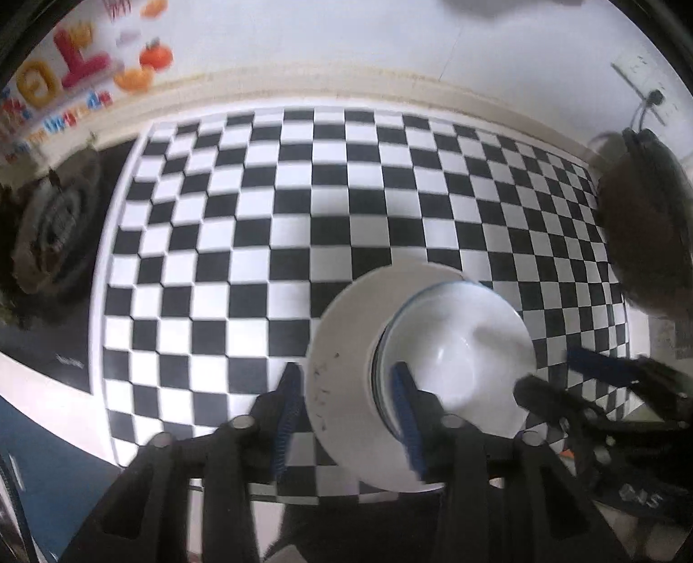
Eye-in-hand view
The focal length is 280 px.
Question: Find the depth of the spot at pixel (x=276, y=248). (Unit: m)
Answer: 0.318 metres

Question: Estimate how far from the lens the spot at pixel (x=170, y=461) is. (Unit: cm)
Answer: 5.2 centimetres

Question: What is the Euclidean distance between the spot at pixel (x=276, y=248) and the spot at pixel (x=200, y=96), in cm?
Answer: 34.8 centimetres

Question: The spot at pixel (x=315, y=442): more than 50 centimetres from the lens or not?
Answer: no

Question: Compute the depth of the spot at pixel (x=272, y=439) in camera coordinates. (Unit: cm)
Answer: 7.2 centimetres

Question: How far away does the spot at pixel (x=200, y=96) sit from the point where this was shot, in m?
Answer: 0.362 metres

